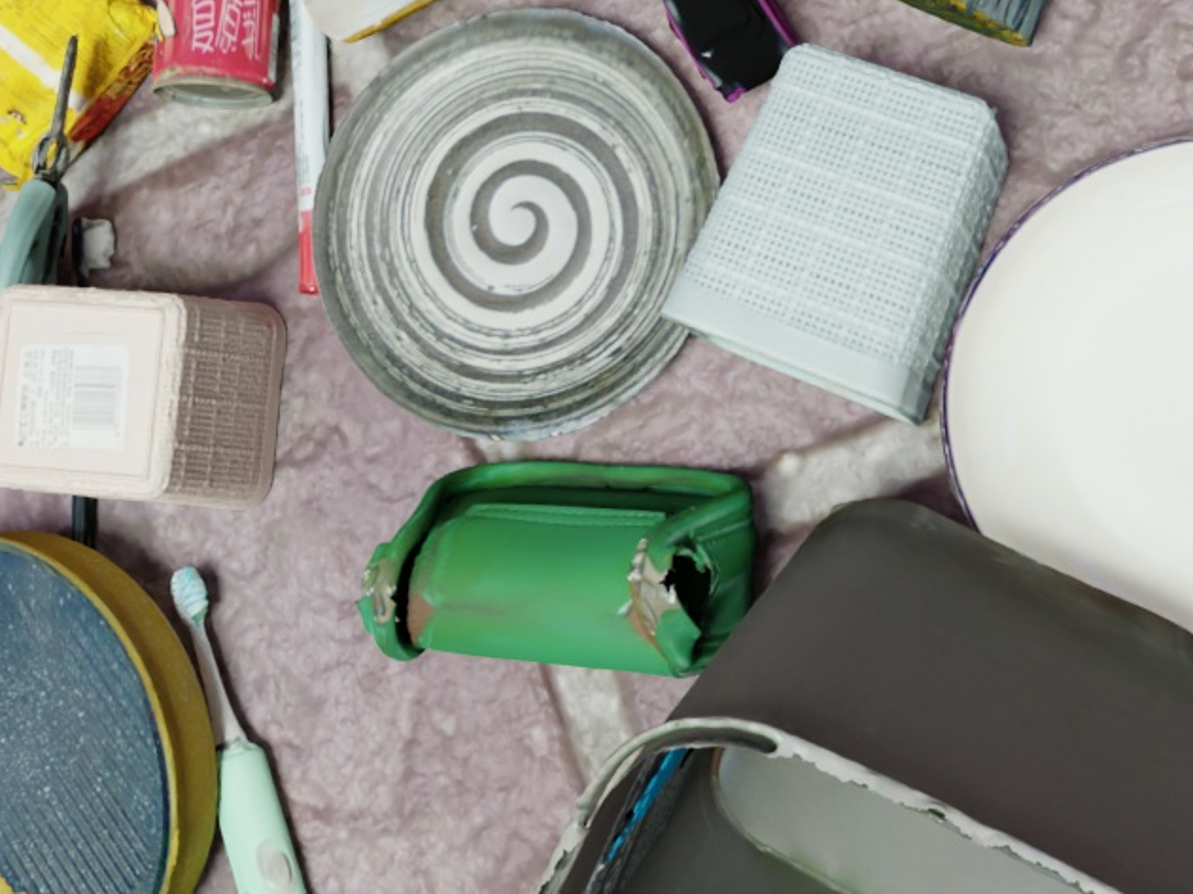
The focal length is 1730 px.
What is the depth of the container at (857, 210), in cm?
63.2
